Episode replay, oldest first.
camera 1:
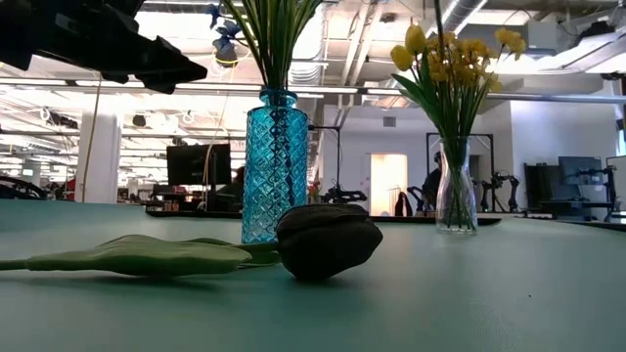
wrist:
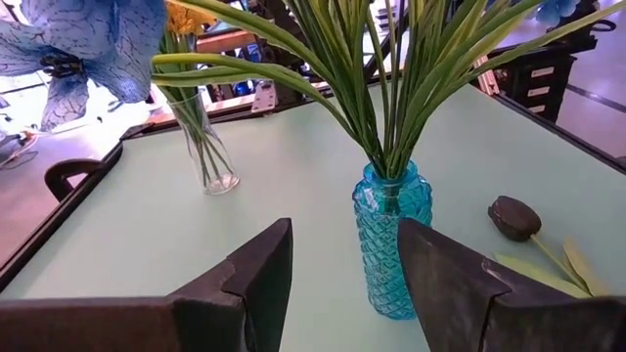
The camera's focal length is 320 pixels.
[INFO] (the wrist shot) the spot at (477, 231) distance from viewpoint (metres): 0.320
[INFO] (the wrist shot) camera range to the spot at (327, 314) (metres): 0.277
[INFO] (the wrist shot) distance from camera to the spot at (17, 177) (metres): 2.728
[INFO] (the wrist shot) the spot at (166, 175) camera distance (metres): 0.537
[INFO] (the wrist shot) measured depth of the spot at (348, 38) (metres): 0.130
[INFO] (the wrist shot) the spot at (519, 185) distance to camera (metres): 0.362
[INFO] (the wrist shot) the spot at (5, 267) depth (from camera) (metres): 0.396
